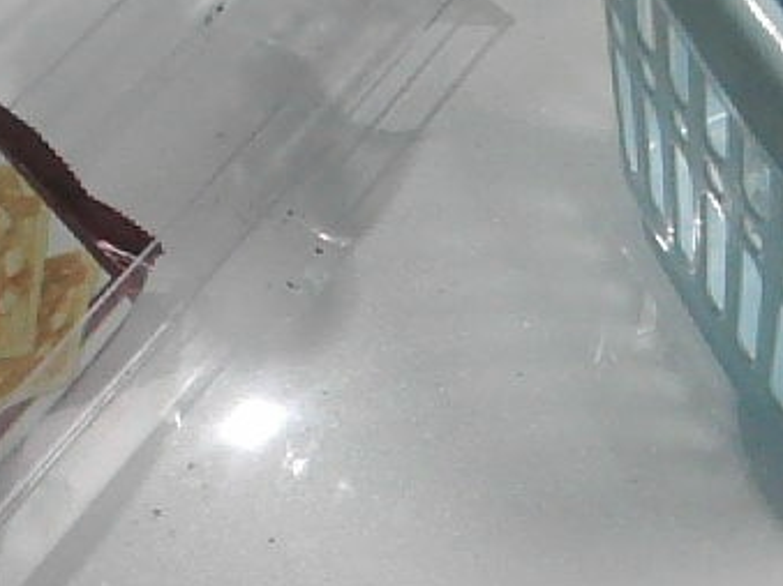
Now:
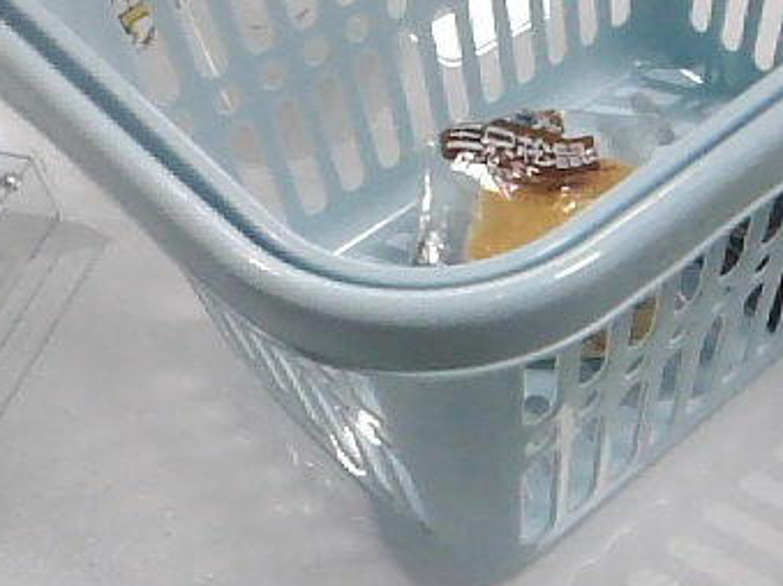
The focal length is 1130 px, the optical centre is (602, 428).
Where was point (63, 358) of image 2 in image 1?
[443, 145]
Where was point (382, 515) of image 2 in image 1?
[749, 420]
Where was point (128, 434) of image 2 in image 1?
[494, 249]
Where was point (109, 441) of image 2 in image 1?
[474, 251]
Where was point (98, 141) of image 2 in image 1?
out of view
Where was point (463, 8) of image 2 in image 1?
out of view
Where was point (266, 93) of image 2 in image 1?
out of view
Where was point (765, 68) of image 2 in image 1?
out of view
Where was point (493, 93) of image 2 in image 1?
out of view
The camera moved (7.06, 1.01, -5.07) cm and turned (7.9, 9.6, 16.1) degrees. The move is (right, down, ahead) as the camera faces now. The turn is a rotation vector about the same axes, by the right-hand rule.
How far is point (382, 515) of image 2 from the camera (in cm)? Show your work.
Same point in image 1: (749, 420)
Lens distortion: small
Corrected for the turn = (749, 420) rotated by (-7.9, -9.6, -16.1) degrees = (575, 560)
Shift in x = 575 - 382 = 193 px
Pixels from centre = 575 - 602 = -27 px
Depth = (focal length × move right - pixels from centre × move ahead) / shift = (1130 × 7.06 - (-27) × (-5.07)) / 193 = (7977.8 - 136.89) / 193 = 7840.91 / 193 = 40.6 cm
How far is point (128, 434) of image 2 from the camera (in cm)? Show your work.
Same point in image 1: (494, 249)
Lens distortion: small
Corrected for the turn = (494, 249) rotated by (-7.9, -9.6, -16.1) degrees = (277, 466)
Shift in x = 277 - 128 = 149 px
Pixels from centre = 277 - 602 = -325 px
Depth = (focal length × move right - pixels from centre × move ahead) / shift = (1130 × 7.06 - (-325) × (-5.07)) / 149 = (7977.8 - 1647.75) / 149 = 6330.05 / 149 = 42.5 cm
